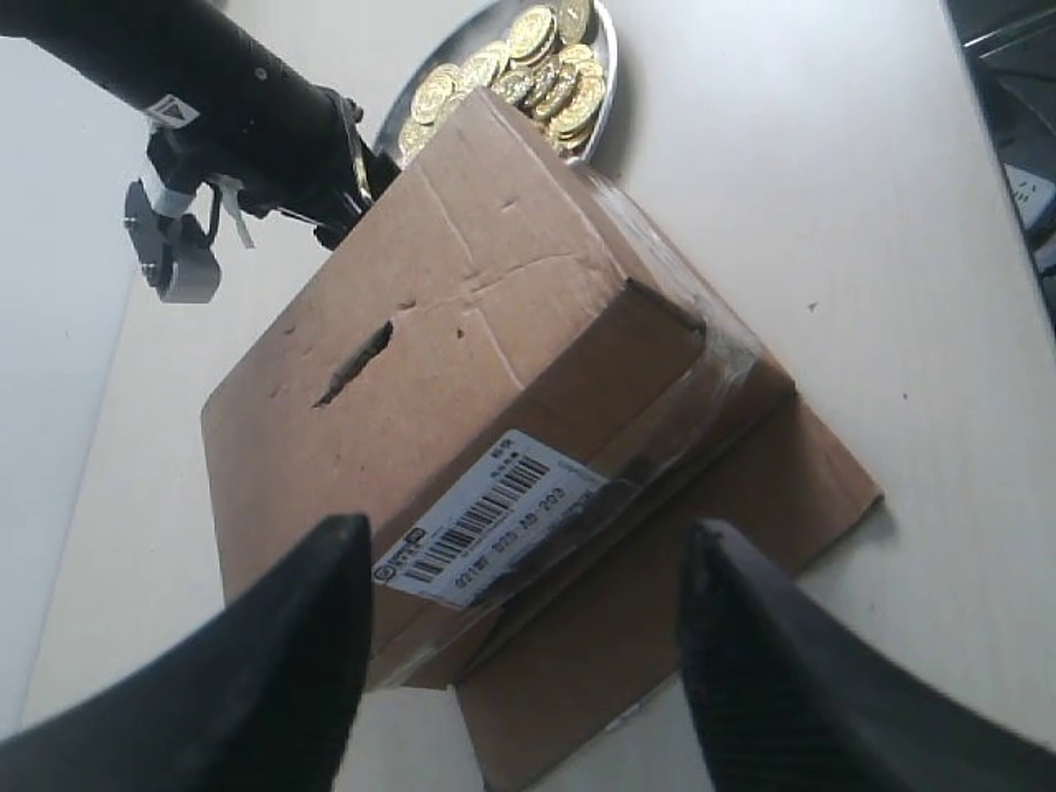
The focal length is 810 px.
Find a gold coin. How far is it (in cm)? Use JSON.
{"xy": [584, 106], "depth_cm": 41.1}
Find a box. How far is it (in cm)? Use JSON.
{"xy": [573, 667], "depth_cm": 31.6}
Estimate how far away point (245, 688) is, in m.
0.072
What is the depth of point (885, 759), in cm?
6.3
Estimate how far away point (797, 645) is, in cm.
8.3
